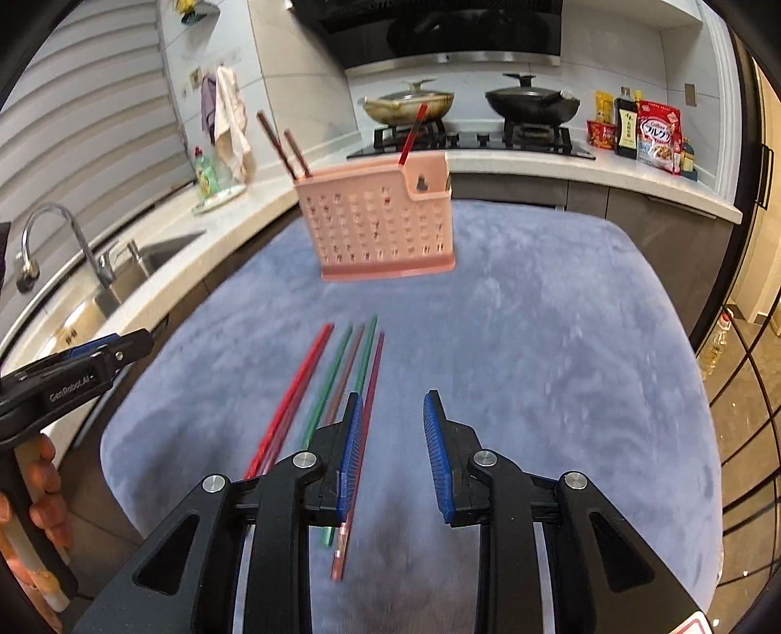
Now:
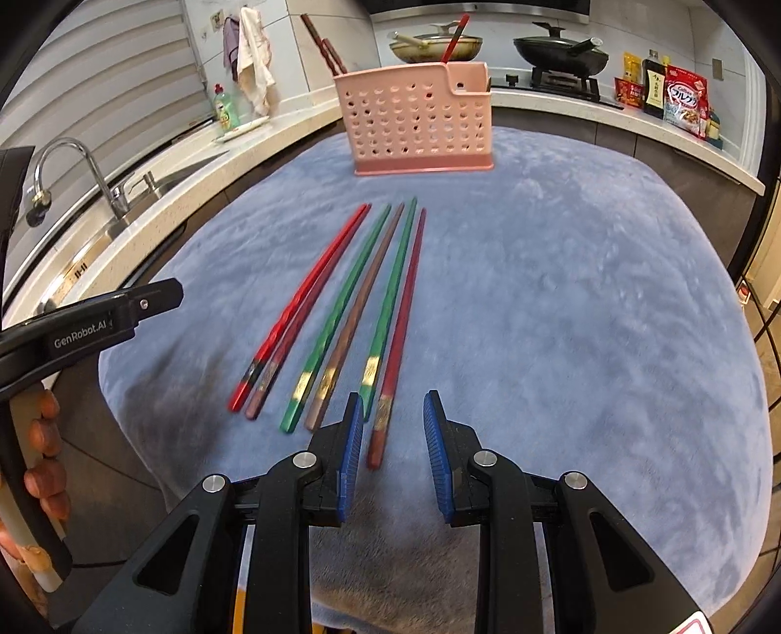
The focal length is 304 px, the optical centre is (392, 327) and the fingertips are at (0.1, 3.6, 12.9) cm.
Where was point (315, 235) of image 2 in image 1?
[284, 358]
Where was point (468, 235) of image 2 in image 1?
[422, 363]
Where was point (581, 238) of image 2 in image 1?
[533, 356]
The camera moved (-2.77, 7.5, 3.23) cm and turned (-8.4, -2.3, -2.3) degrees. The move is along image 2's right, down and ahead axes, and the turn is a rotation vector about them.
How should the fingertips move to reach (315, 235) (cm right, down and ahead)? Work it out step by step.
Same point in image 1: (284, 358)
Lens distortion: too large to triangulate
Depth by eye ≈ 28.4 cm
Right of the camera ≈ -7.7 cm
Down from the camera ≈ -9.2 cm
From the fingertips = (right, down, depth) - fingertips = (-7.7, -9.2, 28.4) - (0.1, 3.6, 12.9) = (-7.8, -12.8, 15.5) cm
Between the fingers? no
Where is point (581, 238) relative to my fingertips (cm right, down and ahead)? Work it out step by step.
Same point in image 1: (533, 356)
Lens distortion: too large to triangulate
Depth by eye ≈ 22.8 cm
Right of the camera ≈ 17.2 cm
Down from the camera ≈ -8.1 cm
From the fingertips = (right, down, depth) - fingertips = (17.2, -8.1, 22.8) - (0.1, 3.6, 12.9) = (17.1, -11.7, 9.9) cm
Between the fingers? no
